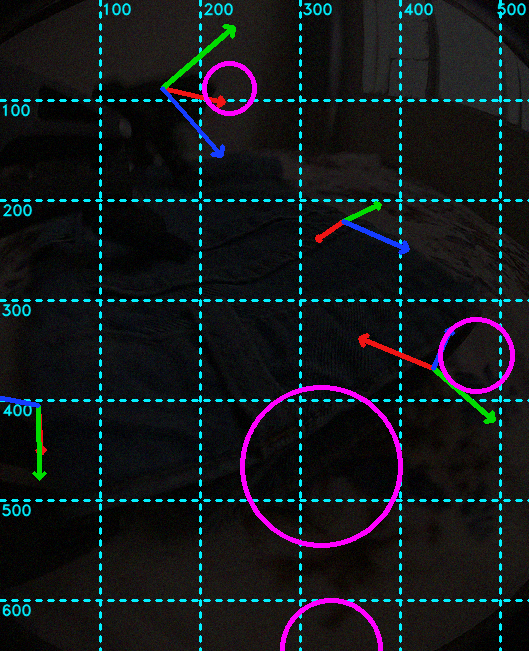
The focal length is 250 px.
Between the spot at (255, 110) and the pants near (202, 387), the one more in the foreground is the pants near (202, 387).
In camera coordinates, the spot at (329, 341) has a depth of 7.3 centimeters.
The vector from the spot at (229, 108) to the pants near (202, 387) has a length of 199.2 centimeters.
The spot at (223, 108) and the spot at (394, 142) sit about 120.4 centimeters from each other.
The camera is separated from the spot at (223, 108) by 128.3 centimeters.
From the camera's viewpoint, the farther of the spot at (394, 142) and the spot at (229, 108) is the spot at (229, 108).
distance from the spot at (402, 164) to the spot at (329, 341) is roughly 124.4 centimeters
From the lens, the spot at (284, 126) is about 128.3 centimeters away.
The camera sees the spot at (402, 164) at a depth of 82.8 centimeters.
